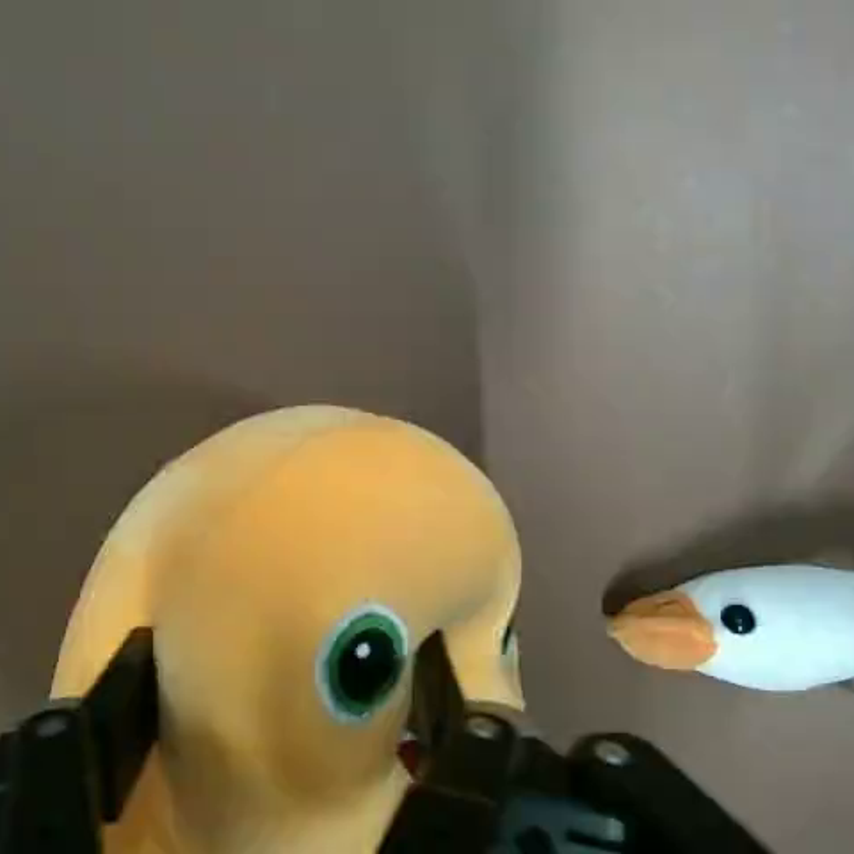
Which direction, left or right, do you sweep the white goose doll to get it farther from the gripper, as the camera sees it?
right
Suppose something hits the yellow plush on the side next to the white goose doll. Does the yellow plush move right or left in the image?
left
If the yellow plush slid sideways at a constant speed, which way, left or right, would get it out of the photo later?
right
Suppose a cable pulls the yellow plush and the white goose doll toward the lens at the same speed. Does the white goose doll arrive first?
no
